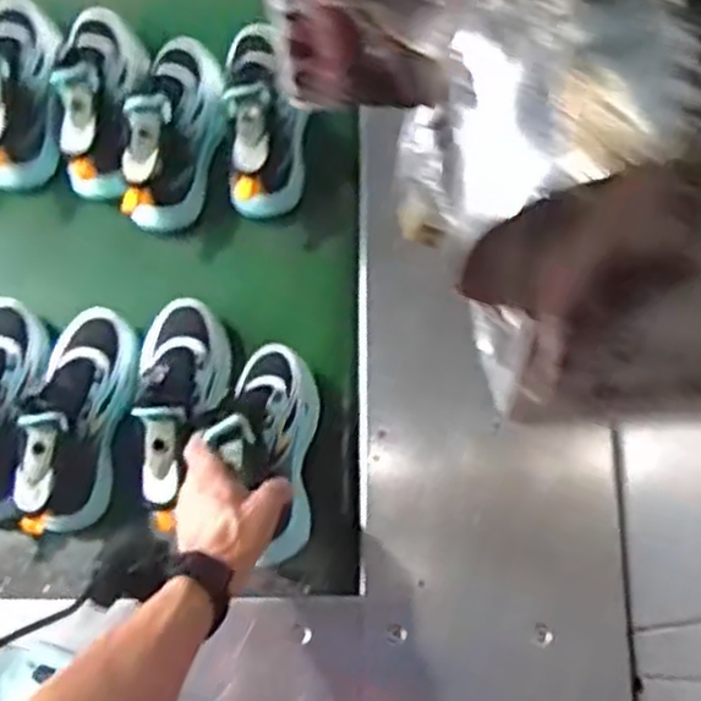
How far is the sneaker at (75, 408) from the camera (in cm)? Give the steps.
Edge pixels: (95, 307), (49, 534)
Actual size across the line of sight ≈ 21.7 cm
Apparent size = √((95 - 49)² + (534 - 307)²) = 232 px
Focal length ≈ 850 px
Depth = focal length · actual size / apparent size = 850 · 21.7 / 232 = 79.5 cm
